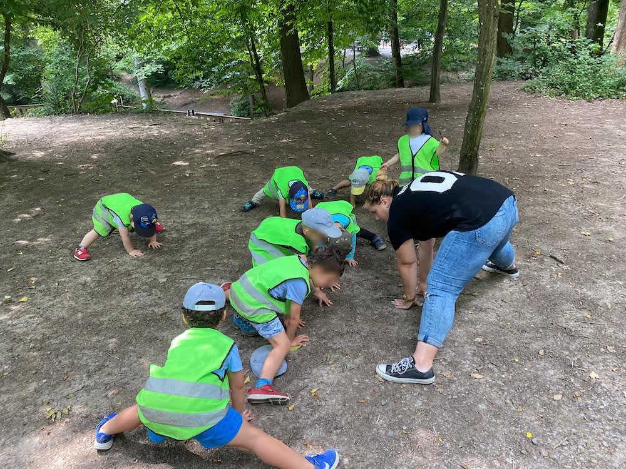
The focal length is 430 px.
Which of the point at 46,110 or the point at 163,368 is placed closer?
the point at 163,368

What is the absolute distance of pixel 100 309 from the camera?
3.82 metres

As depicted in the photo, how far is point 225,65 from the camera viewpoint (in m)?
16.4

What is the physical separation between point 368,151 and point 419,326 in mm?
4939

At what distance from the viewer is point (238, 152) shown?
26.8 ft

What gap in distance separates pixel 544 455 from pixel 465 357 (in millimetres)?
799

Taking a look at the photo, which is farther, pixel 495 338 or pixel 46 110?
pixel 46 110

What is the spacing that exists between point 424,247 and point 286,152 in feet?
16.2

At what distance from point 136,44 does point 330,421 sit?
15.0 m

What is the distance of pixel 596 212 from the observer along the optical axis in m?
4.89

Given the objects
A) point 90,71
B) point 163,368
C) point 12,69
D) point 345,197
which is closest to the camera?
point 163,368

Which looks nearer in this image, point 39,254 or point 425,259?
point 425,259

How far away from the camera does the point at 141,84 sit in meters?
23.4

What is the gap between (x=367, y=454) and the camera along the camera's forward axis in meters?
2.42

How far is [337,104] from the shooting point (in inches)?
462

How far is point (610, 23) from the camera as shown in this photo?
56.6ft

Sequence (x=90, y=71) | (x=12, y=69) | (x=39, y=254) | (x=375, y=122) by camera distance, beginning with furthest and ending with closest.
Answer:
1. (x=12, y=69)
2. (x=90, y=71)
3. (x=375, y=122)
4. (x=39, y=254)

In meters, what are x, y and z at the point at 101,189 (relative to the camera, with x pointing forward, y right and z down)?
(6.62, -3.22, -0.68)

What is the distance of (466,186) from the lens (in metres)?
2.84

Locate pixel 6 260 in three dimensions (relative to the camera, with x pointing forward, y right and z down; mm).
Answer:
(4719, -3331, 282)

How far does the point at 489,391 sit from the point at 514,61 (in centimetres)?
1303

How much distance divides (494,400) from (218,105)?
25265 millimetres

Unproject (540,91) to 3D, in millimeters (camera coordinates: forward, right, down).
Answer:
(10938, 5734, -3604)
